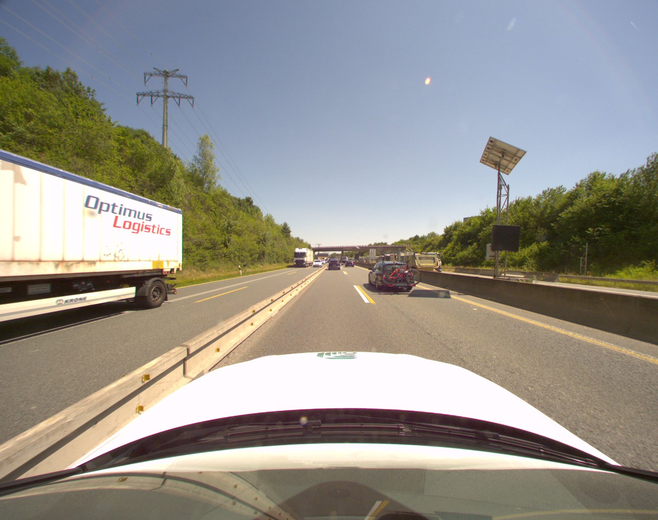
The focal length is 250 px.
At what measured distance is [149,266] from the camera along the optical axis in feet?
25.1

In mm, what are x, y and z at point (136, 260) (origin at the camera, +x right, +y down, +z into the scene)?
(-5747, 60, 7189)

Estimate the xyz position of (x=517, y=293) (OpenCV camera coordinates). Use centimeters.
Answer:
(613, 115, 822)

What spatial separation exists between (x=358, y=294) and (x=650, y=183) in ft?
115

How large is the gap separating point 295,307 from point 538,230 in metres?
51.1

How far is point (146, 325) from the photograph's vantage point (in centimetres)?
584

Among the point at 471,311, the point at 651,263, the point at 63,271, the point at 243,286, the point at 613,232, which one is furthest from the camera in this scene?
the point at 613,232

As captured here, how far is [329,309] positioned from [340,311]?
37cm

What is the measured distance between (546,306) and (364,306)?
512 cm

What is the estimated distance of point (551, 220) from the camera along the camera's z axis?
38.9 m

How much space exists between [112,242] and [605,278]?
1330 inches

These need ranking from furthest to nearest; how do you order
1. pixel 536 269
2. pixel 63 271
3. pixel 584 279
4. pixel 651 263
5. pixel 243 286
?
pixel 536 269 > pixel 584 279 > pixel 651 263 > pixel 243 286 > pixel 63 271

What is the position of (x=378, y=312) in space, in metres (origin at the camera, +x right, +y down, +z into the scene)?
(1.31, 1.53, 7.13)

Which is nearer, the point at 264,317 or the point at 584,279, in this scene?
the point at 264,317

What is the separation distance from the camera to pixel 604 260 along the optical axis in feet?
92.2

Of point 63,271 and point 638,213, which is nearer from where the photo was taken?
point 63,271

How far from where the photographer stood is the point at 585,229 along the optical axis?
33.3 m

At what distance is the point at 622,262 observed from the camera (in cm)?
2605

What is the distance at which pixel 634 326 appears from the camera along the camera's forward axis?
489 centimetres

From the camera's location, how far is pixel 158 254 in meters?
8.04

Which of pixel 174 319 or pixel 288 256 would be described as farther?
pixel 288 256

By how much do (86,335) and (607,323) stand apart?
36.3 feet

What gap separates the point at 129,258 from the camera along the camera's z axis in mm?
6893
